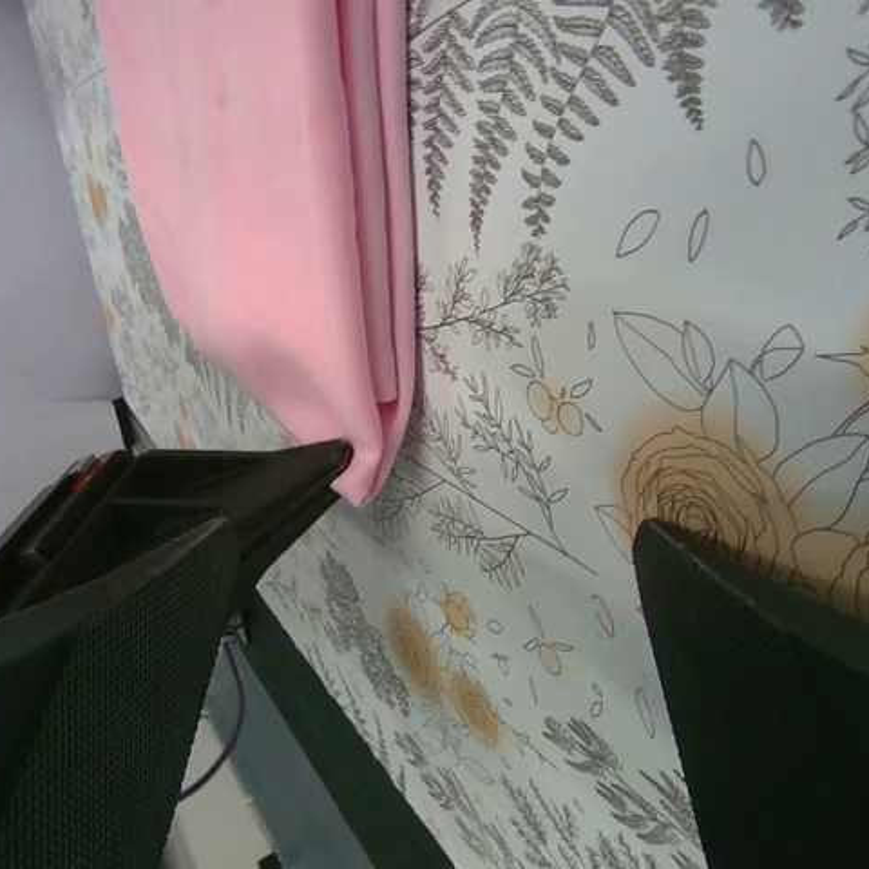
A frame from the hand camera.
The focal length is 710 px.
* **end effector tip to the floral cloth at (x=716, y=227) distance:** 7.9 centimetres
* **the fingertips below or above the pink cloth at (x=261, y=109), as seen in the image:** below
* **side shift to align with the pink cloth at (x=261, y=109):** 5.1 centimetres left
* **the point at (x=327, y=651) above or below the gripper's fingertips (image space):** below
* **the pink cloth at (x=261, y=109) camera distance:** 20.4 centimetres
